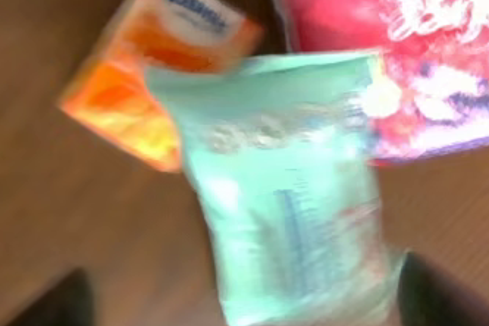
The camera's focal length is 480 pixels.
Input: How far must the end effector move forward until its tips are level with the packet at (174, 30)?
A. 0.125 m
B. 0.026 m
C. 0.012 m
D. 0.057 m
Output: A
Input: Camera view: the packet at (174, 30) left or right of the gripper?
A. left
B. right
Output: A
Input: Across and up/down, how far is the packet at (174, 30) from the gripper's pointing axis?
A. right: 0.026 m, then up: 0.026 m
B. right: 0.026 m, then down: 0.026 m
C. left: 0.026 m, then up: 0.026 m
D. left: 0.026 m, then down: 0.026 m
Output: C
